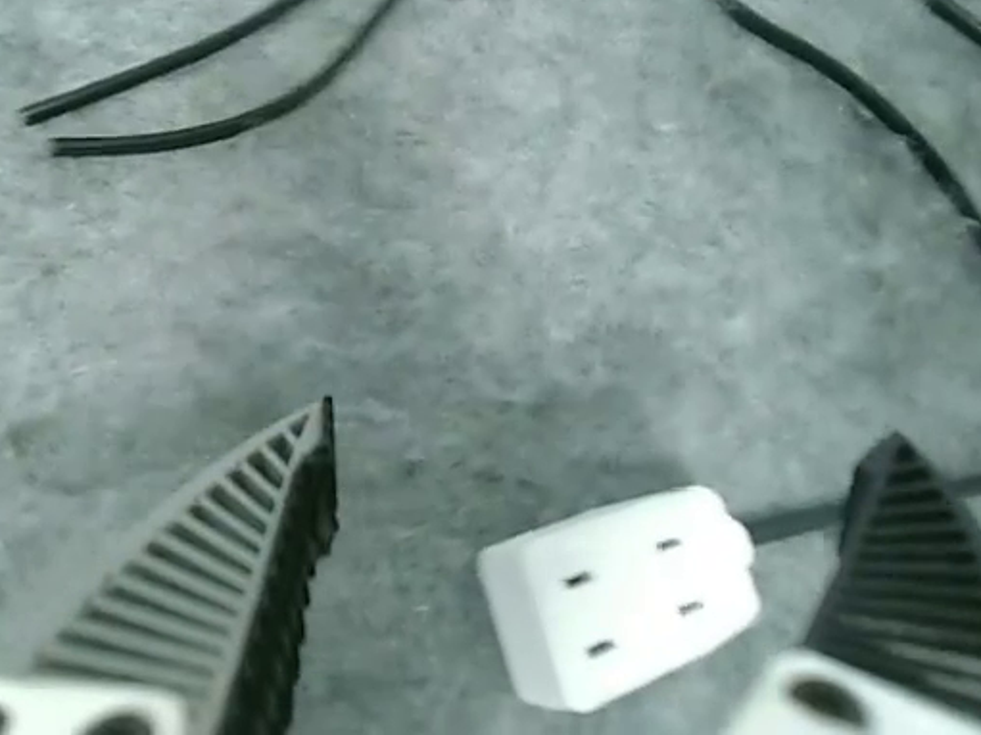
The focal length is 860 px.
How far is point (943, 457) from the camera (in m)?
0.22
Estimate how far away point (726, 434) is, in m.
0.20
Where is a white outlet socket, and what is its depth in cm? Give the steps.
Location: (619, 590)
Edges: (500, 642), (754, 555)
Apparent span = sqrt((754 - 500)^2 + (642 - 555)^2) = 268 px
True span ≈ 5.3 cm
Distance = focal length * true span / apparent span = 860 * 5.3 / 268 = 17.0 cm
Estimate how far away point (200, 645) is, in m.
0.08
